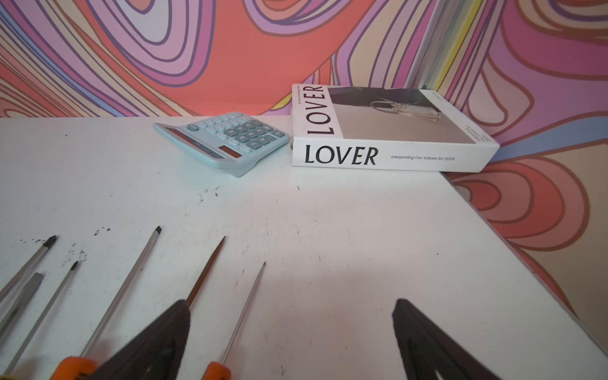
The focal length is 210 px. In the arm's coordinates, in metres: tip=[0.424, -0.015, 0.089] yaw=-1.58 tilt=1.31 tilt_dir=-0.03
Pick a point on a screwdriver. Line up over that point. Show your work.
Screwdriver: at (74, 367)
Going straight down, the gripper lands at: (289, 358)
Gap right in the image ≈ -0.125 m
Gap up in the image ≈ -0.010 m
Image right, in the arm's axes = (cos(yaw), sin(yaw)) = (cos(-1.58), sin(-1.58)) = (-0.009, -1.000)
Image up, in the arm's axes = (-sin(yaw), cos(yaw)) = (1.000, -0.009)
Move = gap right * image right + gap up * image up = -0.125 * (-0.009, -1.000) + (-0.010) * (1.000, -0.009) = (-0.009, 0.125) m
Goal = tip + move = (0.424, -0.015) + (-0.009, 0.125) = (0.415, 0.110) m
Length of the move = sqrt((-0.009)^2 + 0.125^2) = 0.125 m
Already lined up (within 0.02 m)? 0.125 >= 0.02, so no
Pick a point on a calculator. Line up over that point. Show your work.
Calculator: at (231, 140)
Going straight down, the gripper lands at: (289, 358)
Gap right in the image ≈ -0.086 m
Gap up in the image ≈ 0.214 m
Image right, in the arm's axes = (cos(yaw), sin(yaw)) = (cos(-1.58), sin(-1.58)) = (-0.009, -1.000)
Image up, in the arm's axes = (-sin(yaw), cos(yaw)) = (1.000, -0.009)
Move = gap right * image right + gap up * image up = -0.086 * (-0.009, -1.000) + 0.214 * (1.000, -0.009) = (0.215, 0.084) m
Goal = tip + move = (0.424, -0.015) + (0.215, 0.084) = (0.639, 0.069) m
Length of the move = sqrt(0.215^2 + 0.084^2) = 0.231 m
Already lined up (within 0.02 m)? 0.231 >= 0.02, so no
